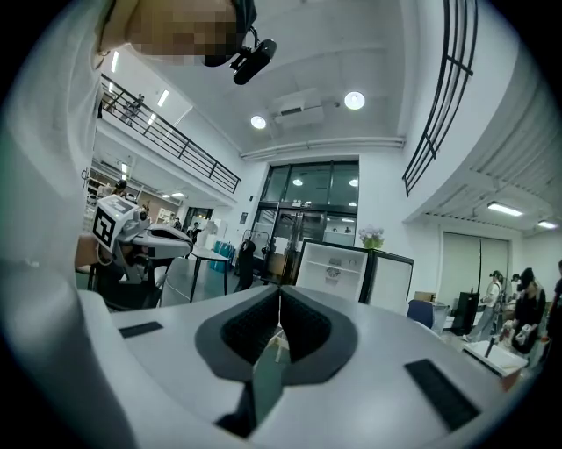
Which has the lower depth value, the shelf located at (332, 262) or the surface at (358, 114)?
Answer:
The shelf located at (332, 262)
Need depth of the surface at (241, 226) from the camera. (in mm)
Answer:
Approx. 4981 millimetres
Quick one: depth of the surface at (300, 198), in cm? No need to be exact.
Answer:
Approx. 461 centimetres
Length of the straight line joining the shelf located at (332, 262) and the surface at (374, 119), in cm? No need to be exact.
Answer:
Approx. 469 centimetres
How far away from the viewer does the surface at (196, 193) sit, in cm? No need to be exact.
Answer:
Approx. 469 centimetres
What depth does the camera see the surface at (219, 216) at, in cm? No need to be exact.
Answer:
Approx. 573 centimetres
